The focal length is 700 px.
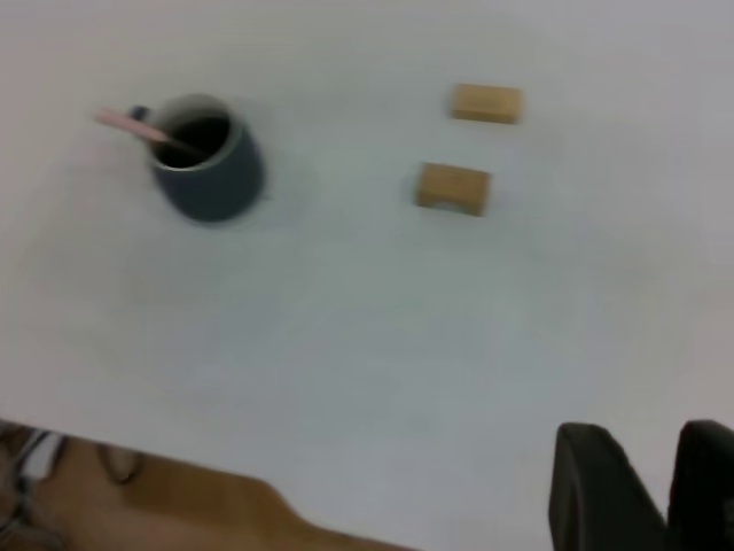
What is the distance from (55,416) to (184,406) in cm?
10.7

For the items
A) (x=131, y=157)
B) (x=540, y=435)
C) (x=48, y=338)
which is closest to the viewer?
(x=540, y=435)

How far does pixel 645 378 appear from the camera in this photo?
564mm

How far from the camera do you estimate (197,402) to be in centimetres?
57.8

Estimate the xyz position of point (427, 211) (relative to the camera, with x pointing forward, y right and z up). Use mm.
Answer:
(639, 61, 64)

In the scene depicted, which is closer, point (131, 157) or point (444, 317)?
point (444, 317)

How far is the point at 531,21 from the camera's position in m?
0.720

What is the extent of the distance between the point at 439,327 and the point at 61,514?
90.2 cm

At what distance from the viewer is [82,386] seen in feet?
1.939

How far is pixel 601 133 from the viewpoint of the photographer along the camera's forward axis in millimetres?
660

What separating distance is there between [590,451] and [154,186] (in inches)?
24.31

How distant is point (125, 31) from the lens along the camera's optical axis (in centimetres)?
75.3

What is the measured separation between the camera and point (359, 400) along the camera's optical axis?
570mm

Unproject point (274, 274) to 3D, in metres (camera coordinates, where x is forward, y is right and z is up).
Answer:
(0.622, -0.077, 0.006)

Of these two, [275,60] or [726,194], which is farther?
[275,60]

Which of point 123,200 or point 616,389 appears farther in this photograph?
point 123,200

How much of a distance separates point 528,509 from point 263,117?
435 mm

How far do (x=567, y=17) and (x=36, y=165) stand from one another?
1.809ft

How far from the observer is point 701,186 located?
2.069 feet

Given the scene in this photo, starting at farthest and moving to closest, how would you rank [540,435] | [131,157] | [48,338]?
[131,157]
[48,338]
[540,435]

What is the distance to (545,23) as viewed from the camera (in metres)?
0.718

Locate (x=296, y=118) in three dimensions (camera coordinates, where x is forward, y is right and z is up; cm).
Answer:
(69.2, -6.4, 16.1)

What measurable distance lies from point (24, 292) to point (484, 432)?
421mm
